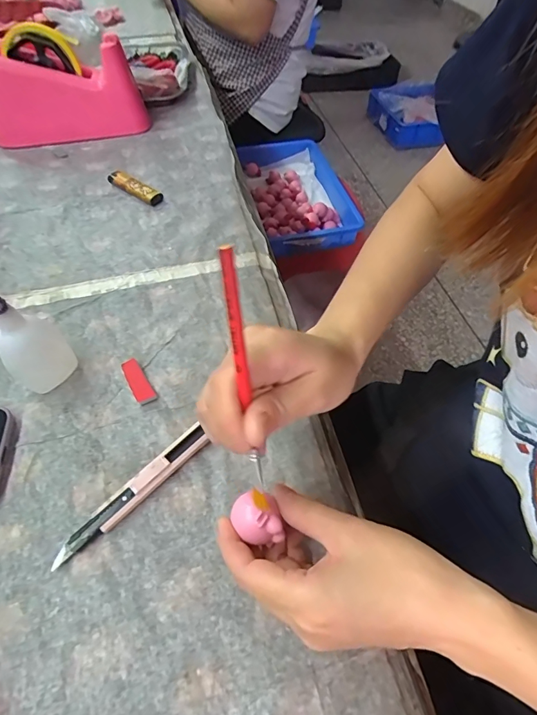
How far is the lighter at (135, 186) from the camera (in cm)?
47.6
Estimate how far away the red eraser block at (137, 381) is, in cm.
33.1
